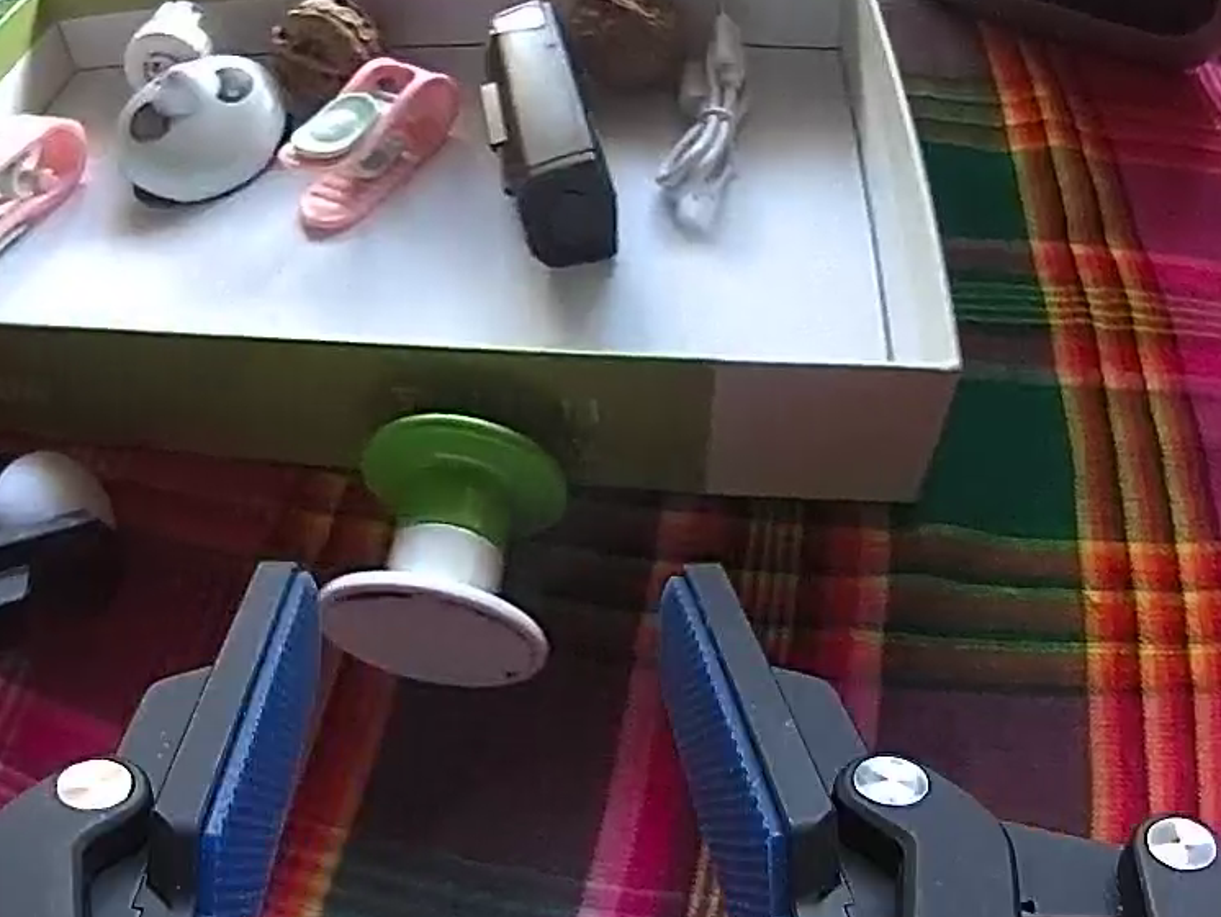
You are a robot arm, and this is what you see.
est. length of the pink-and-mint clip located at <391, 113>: 4.5 centimeters
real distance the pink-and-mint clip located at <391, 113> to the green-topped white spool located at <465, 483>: 10.6 centimeters
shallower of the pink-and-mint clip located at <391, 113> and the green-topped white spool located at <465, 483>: The green-topped white spool
